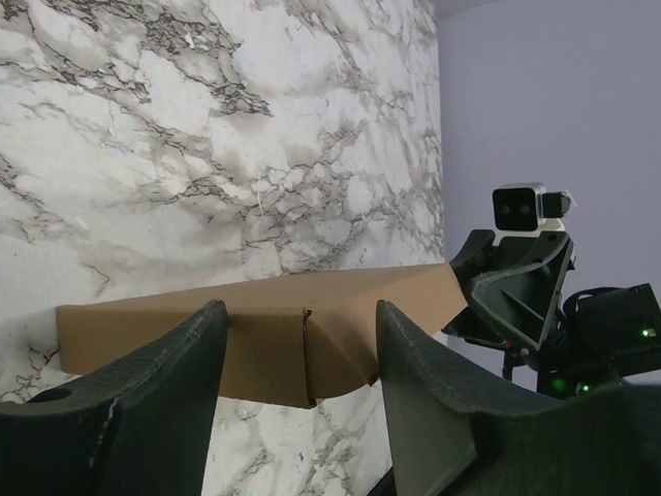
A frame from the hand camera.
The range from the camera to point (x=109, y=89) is 23 cm.
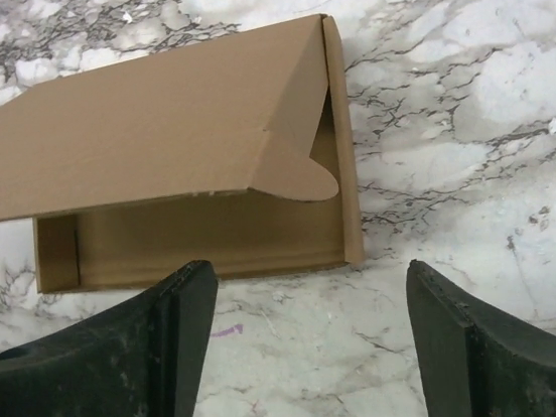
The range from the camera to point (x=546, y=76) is 22 cm.
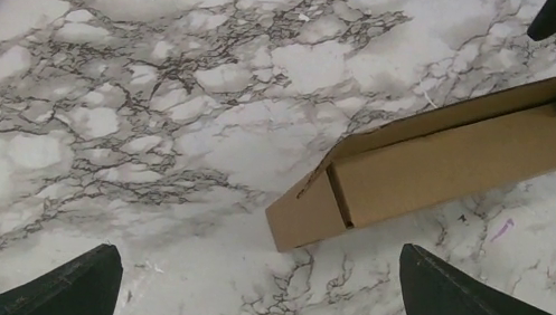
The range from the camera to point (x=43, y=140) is 31 cm.
